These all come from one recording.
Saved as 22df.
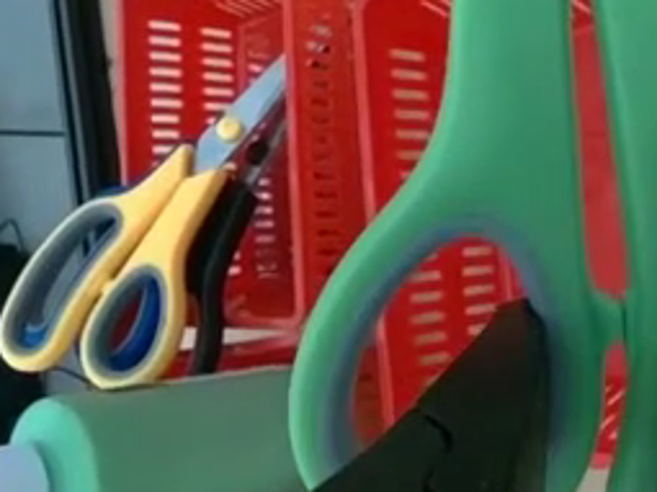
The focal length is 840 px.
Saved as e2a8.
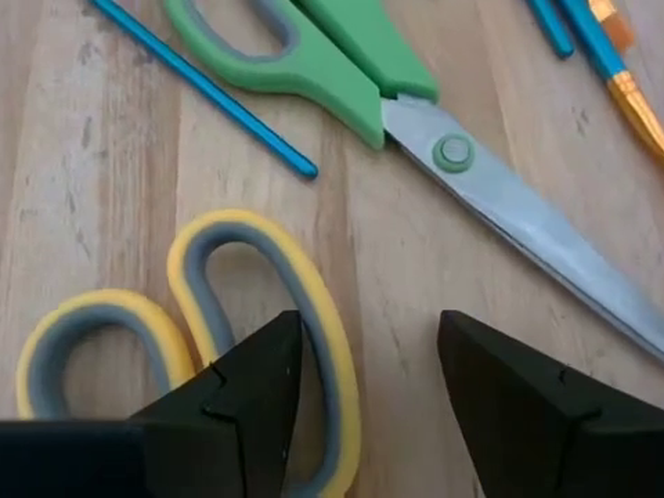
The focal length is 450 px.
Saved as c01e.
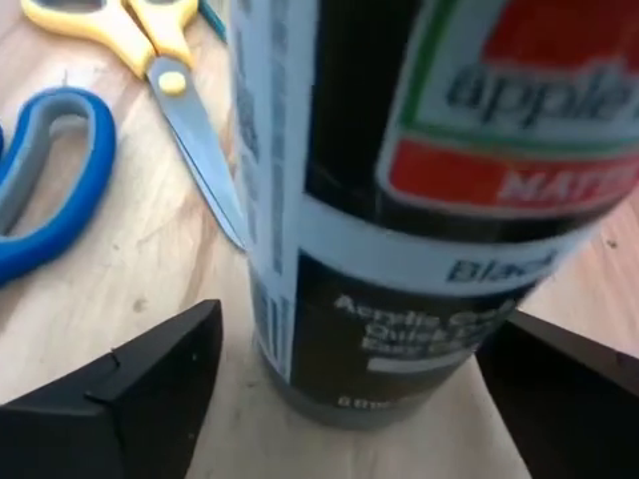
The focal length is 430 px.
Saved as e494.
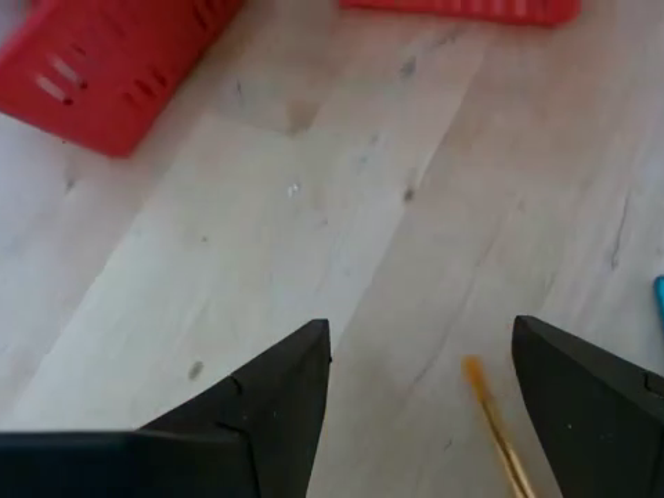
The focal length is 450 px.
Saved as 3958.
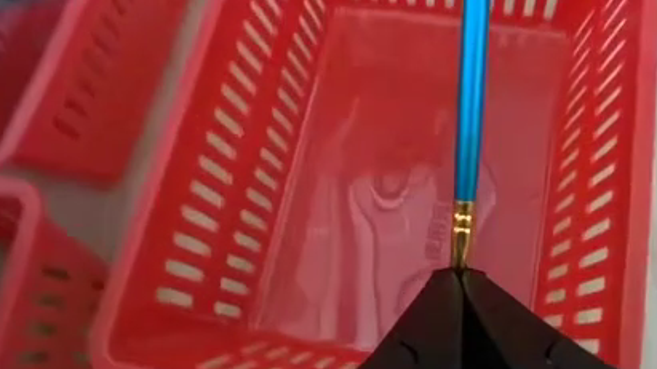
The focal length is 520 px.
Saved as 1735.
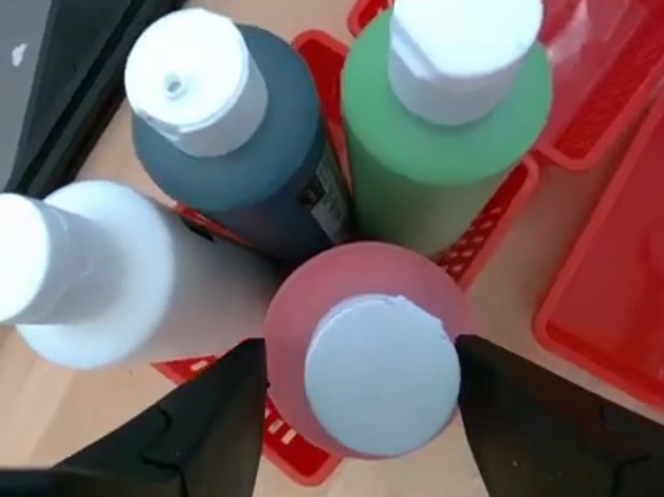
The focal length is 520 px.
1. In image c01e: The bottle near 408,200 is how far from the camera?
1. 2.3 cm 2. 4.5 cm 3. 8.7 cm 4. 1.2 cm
2. 4.5 cm
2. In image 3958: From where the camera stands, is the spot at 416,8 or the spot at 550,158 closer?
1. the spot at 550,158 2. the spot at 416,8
1. the spot at 550,158
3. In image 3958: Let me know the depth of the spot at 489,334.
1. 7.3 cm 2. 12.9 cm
1. 7.3 cm
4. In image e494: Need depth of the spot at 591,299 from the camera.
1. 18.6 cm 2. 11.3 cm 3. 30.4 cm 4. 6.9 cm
2. 11.3 cm
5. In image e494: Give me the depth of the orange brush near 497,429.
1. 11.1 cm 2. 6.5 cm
1. 11.1 cm
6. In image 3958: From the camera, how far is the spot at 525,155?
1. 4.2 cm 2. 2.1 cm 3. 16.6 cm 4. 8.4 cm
3. 16.6 cm
